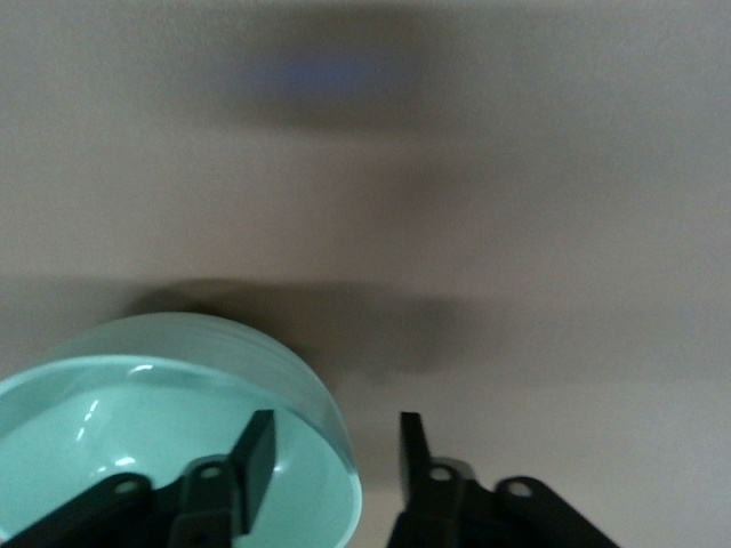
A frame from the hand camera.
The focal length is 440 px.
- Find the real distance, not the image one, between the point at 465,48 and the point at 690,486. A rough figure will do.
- I'd say 25 centimetres.
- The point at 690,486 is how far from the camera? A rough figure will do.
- Estimated at 23 centimetres.
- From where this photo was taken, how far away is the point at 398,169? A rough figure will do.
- About 15 centimetres.
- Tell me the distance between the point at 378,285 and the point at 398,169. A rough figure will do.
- Just about 5 centimetres.
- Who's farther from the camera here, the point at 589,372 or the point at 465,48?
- The point at 589,372 is deeper.
